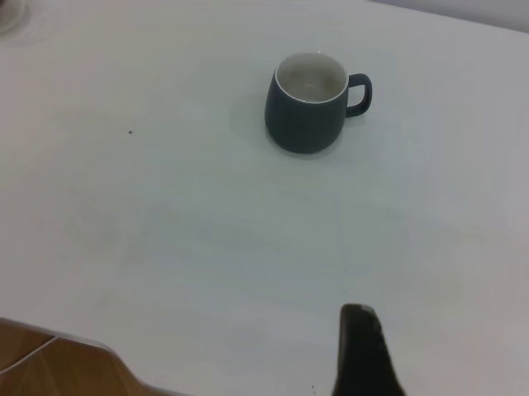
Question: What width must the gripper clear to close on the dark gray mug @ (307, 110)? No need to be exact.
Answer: Probably around 11 cm.

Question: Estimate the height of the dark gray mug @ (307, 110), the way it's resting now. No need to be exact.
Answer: I'd say 8 cm.

